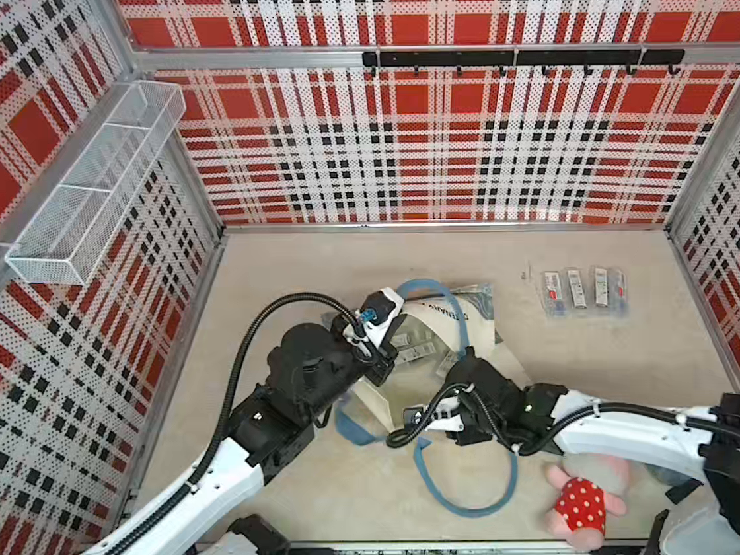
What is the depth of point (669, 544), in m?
0.620
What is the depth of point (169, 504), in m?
0.462
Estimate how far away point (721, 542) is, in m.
0.542
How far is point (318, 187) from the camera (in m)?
1.202
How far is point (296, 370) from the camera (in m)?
0.519
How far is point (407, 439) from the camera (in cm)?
61.2
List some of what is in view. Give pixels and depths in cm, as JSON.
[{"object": "white wire mesh basket", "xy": [64, 244], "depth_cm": 69.4}]
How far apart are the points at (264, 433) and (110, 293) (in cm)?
53.7
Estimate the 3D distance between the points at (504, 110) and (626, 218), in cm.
46.3
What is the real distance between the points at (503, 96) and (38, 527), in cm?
107.9
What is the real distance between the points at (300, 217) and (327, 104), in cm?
34.8
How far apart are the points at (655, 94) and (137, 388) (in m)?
1.198
